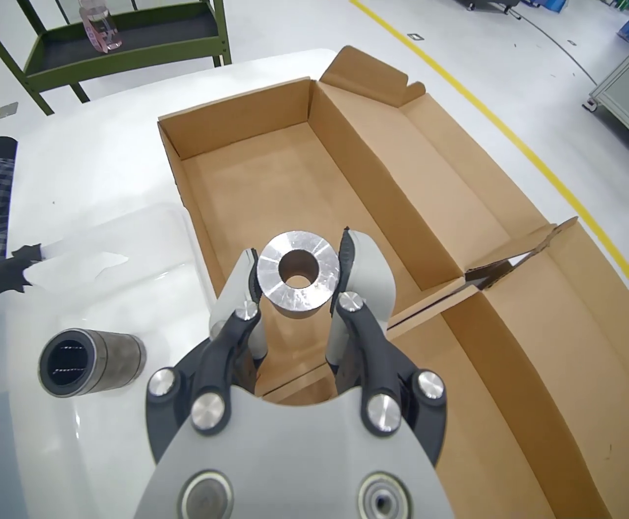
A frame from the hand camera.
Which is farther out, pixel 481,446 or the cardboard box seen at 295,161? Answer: the cardboard box seen at 295,161
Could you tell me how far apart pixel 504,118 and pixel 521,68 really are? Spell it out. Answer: eight hundred fifty-eight millimetres
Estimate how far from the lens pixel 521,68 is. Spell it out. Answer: one thousand seven hundred twenty-two millimetres
